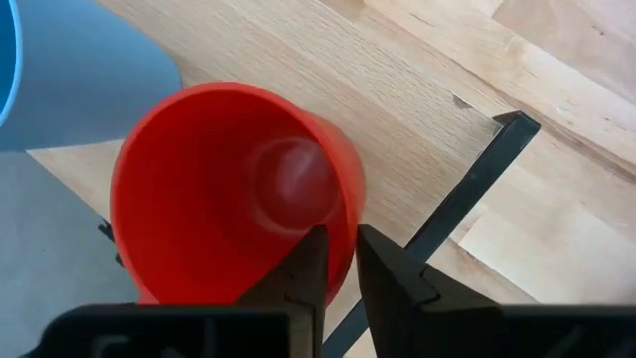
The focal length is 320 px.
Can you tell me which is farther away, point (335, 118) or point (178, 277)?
point (335, 118)
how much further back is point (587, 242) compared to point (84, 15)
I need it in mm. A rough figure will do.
160
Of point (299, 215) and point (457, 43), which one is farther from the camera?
point (457, 43)
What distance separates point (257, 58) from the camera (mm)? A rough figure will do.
189
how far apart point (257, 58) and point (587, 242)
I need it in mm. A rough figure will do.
324
